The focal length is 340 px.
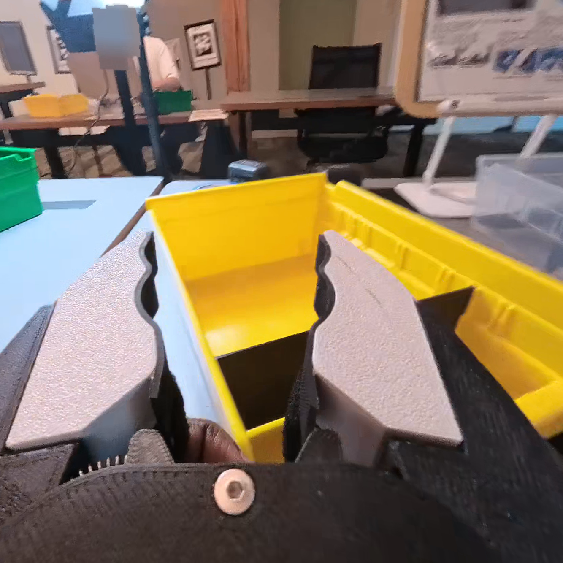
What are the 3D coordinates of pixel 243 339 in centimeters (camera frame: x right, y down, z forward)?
(-3.7, 5.1, 30.9)

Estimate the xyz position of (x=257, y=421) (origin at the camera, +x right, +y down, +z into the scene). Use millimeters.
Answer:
(-17, 87, 221)

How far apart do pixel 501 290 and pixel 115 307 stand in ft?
0.82

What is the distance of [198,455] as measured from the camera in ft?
0.44

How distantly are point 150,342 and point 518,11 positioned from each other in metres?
0.66

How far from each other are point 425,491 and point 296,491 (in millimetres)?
21

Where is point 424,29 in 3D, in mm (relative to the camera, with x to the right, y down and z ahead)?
(198, -358, 487)

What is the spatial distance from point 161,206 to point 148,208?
0.01 m

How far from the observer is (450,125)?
0.57 m

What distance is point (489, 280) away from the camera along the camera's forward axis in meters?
0.26

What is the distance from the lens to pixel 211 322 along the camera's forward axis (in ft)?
1.07

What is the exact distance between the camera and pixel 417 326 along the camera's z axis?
88 millimetres

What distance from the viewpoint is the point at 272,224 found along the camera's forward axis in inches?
15.72

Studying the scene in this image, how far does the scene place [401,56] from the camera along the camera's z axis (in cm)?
49.9

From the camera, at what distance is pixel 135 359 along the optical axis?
7.2cm

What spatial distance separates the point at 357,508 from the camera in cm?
5.2

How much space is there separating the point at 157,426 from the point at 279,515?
38 mm

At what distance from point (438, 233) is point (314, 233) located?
171mm
